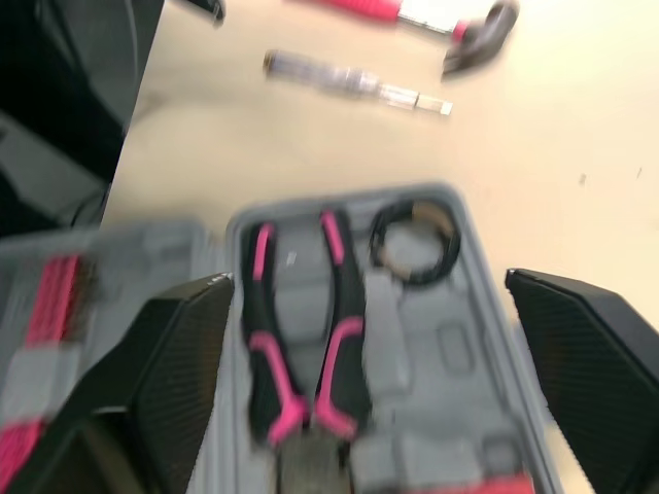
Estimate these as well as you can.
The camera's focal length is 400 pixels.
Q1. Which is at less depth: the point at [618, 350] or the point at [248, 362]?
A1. the point at [618, 350]

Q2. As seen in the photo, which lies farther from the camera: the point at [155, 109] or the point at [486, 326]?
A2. the point at [155, 109]

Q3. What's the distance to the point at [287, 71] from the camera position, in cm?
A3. 28.1 cm

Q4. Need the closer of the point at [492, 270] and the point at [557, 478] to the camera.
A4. the point at [557, 478]

